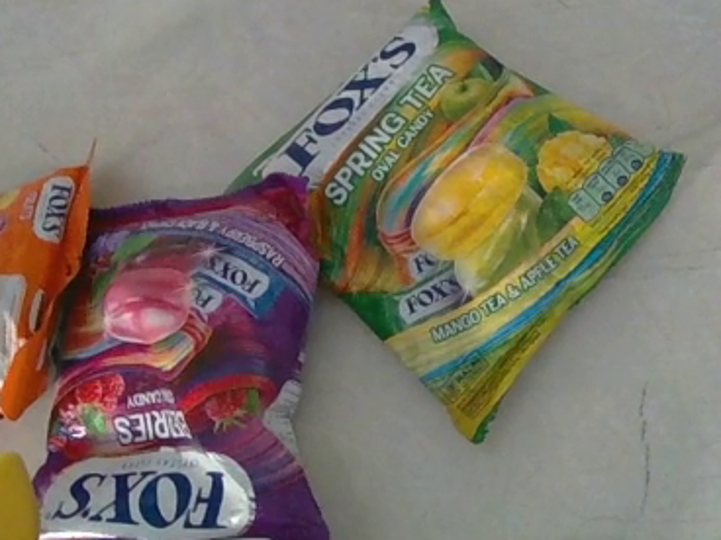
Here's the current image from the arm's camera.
(1) Moving the purple pouch at [187, 396] toward the yellow-green pouch at [473, 210]: is that a move to the left or to the right in this view? Return JSON.
Solution: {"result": "right"}
(2) As seen in the frame, should the purple pouch at [187, 396] be carried up or down to reach the yellow-green pouch at [473, 210]? Return JSON.
Solution: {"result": "up"}
